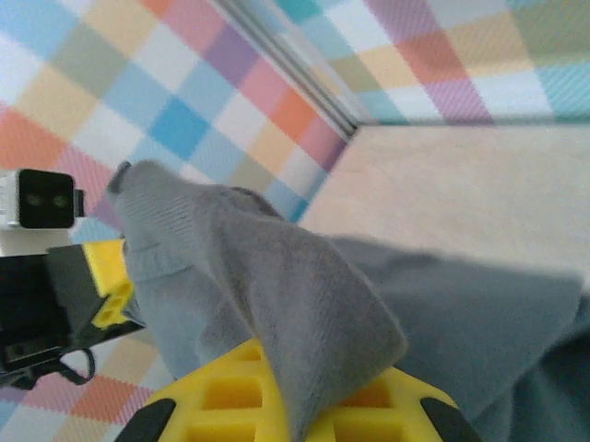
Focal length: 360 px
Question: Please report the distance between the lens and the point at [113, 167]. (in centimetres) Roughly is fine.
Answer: 63 centimetres

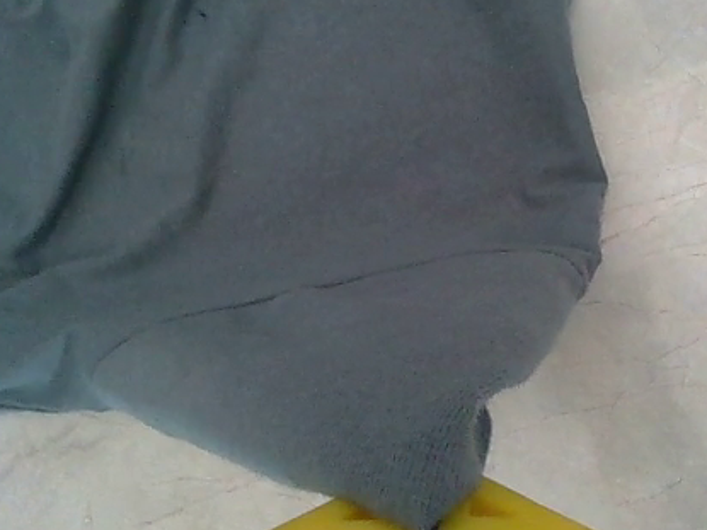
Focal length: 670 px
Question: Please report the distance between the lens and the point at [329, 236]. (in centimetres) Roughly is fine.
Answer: 31 centimetres

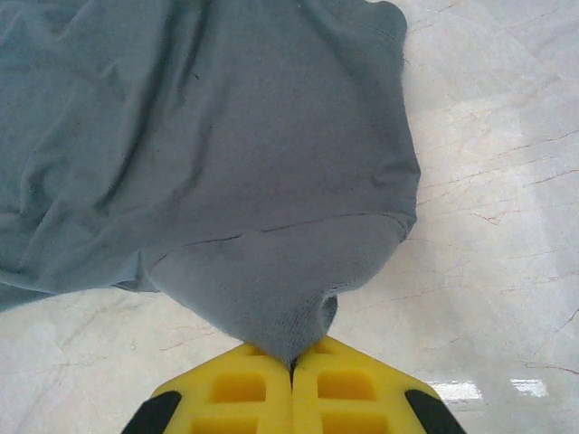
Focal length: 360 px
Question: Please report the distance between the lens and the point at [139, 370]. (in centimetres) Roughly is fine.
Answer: 34 centimetres

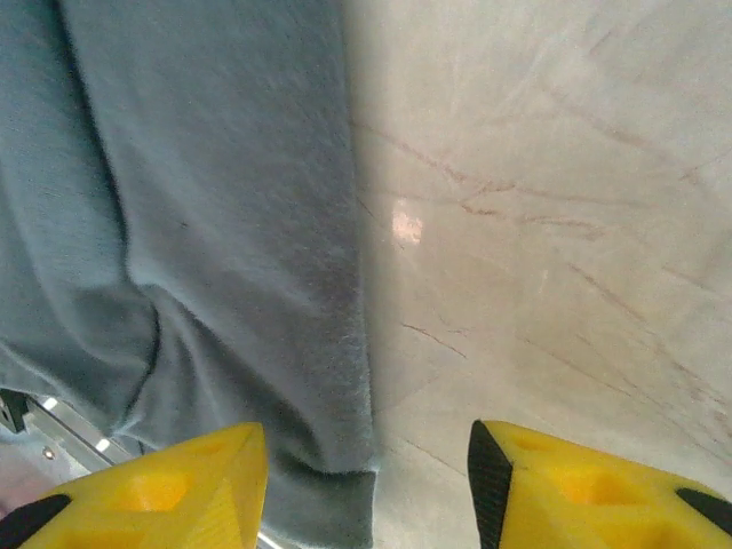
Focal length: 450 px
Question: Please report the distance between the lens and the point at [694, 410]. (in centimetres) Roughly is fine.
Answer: 9 centimetres

